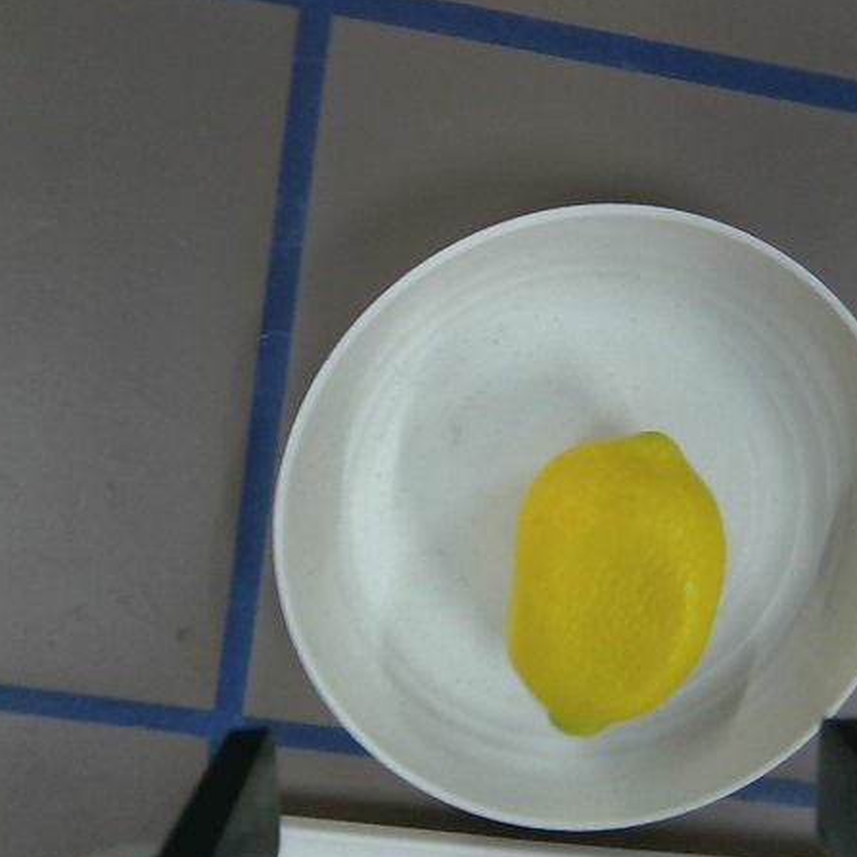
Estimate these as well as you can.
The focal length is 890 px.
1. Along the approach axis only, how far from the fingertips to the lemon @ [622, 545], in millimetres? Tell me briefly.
The along-axis distance from the fingertips to the lemon @ [622, 545] works out to 79 mm.
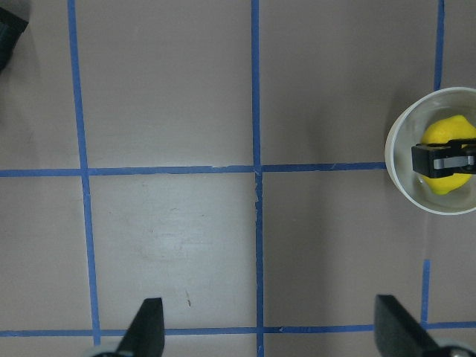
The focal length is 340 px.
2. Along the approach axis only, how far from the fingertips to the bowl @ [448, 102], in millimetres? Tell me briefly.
The along-axis distance from the fingertips to the bowl @ [448, 102] works out to 301 mm.
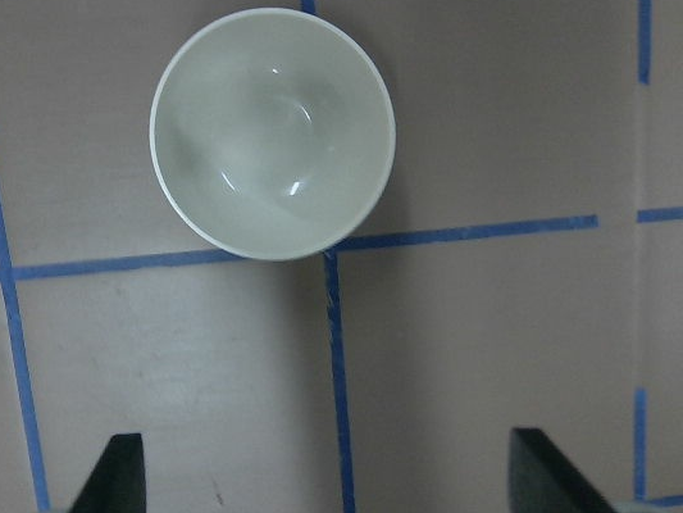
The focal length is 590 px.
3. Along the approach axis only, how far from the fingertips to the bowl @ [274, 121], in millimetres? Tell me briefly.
The along-axis distance from the fingertips to the bowl @ [274, 121] works out to 282 mm.
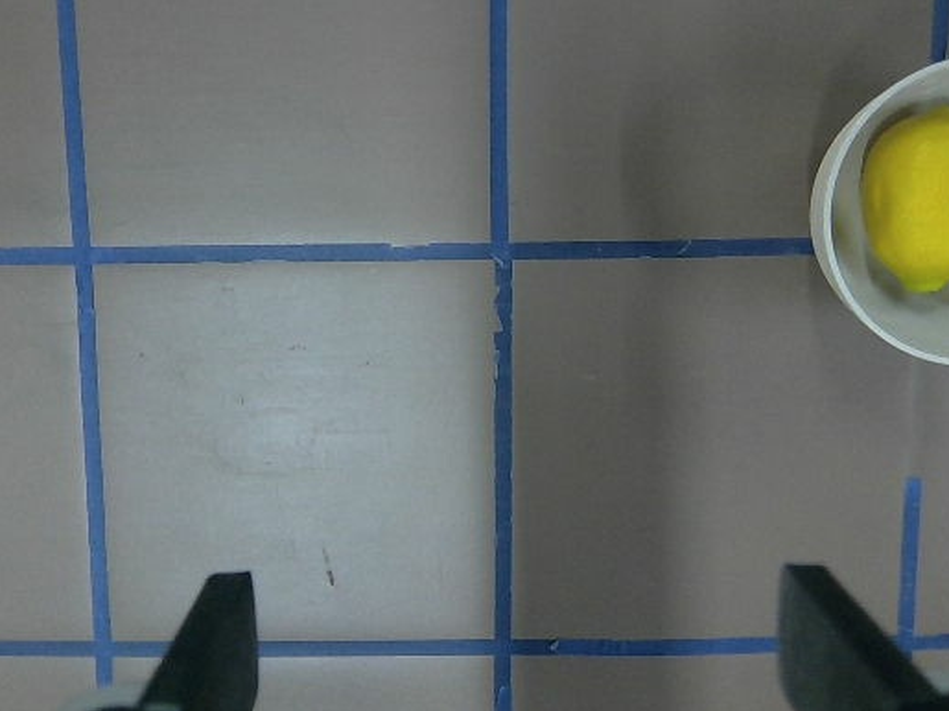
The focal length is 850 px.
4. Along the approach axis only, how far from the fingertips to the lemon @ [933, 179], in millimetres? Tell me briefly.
The along-axis distance from the fingertips to the lemon @ [933, 179] works out to 280 mm.
